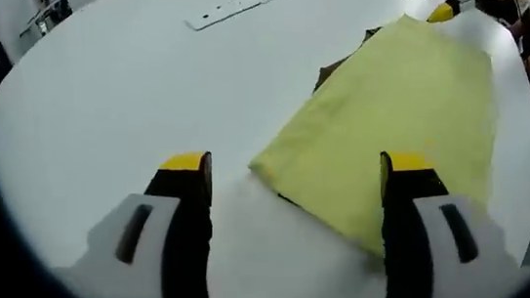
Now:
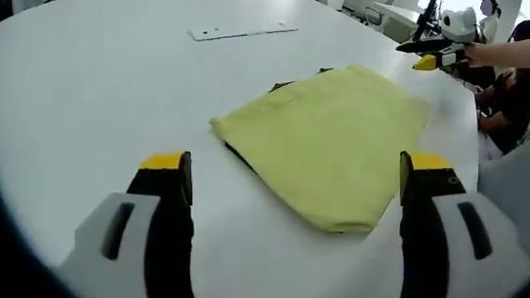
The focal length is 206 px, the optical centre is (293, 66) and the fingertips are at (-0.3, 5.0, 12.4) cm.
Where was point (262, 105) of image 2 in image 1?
[314, 112]
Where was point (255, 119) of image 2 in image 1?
[311, 140]
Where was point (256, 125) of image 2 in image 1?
[314, 148]
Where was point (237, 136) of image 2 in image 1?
[293, 178]
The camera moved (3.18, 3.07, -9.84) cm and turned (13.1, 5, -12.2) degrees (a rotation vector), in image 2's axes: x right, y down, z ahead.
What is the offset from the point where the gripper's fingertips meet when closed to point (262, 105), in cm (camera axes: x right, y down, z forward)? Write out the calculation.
In image 1: (314, 112)
Lens distortion: small
Without the rotation = (314, 112) rotated by (-13.1, -5, 12.2) degrees = (281, 166)
Parallax in y = 166 - 105 = 61 px
Pixels from centre = 166 - 66 = 100 px
Depth = (focal length * move down - pixels from centre * move ahead) / parallax = (206 * 3.07 - 100 * (-9.84)) / 61 = (632.42 - (-984)) / 61 = 1616.42 / 61 = 26.5 cm
Right of the camera ≈ -4.2 cm
Down from the camera ≈ 5.1 cm
Offset = (right, down, depth) - fingertips = (-4.2, 5.1, 26.5) - (-0.3, 5.0, 12.4) = (-3.9, 0.1, 14.1) cm
Between the fingers? no
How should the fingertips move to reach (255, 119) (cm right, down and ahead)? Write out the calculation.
In image 1: (311, 140)
Lens distortion: small
Without the rotation = (311, 140) rotated by (-13.1, -5, 12.2) degrees = (271, 199)
Parallax in y = 199 - 119 = 80 px
Pixels from centre = 199 - 66 = 133 px
Depth = (focal length * move down - pixels from centre * move ahead) / parallax = (206 * 3.07 - 133 * (-9.84)) / 80 = (632.42 - (-1308.72)) / 80 = 1941.14 / 80 = 24.3 cm
Right of the camera ≈ -4.7 cm
Down from the camera ≈ 6.5 cm
Offset = (right, down, depth) - fingertips = (-4.7, 6.5, 24.3) - (-0.3, 5.0, 12.4) = (-4.4, 1.5, 11.9) cm
Between the fingers? no
